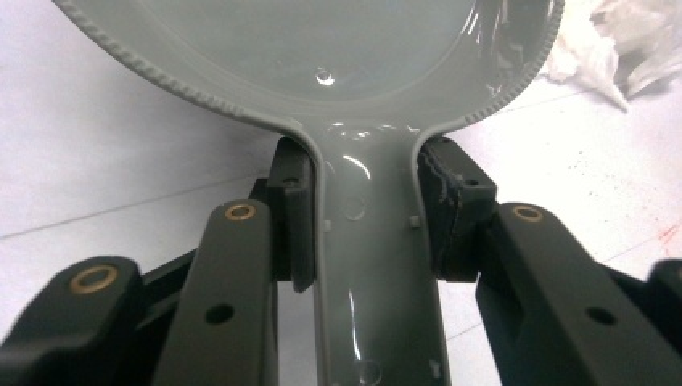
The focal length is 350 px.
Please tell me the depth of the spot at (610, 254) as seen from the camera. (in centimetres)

About 17.8 cm.

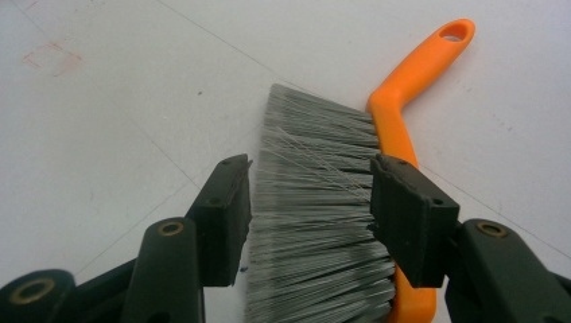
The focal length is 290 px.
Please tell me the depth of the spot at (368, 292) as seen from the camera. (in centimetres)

About 11.4 cm.

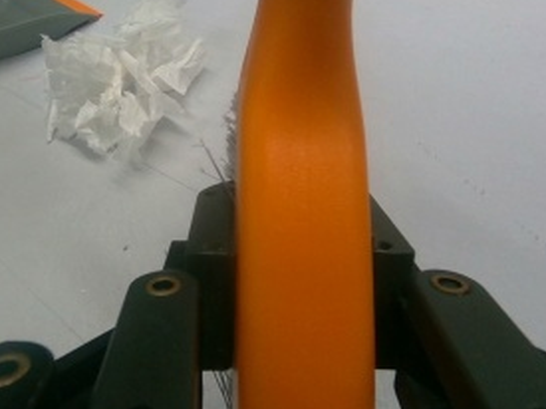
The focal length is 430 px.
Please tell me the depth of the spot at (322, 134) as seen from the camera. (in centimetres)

About 7.4 cm.

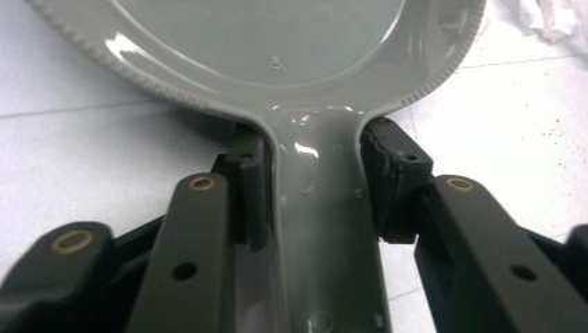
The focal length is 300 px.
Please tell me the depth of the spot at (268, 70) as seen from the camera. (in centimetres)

About 11.3 cm.

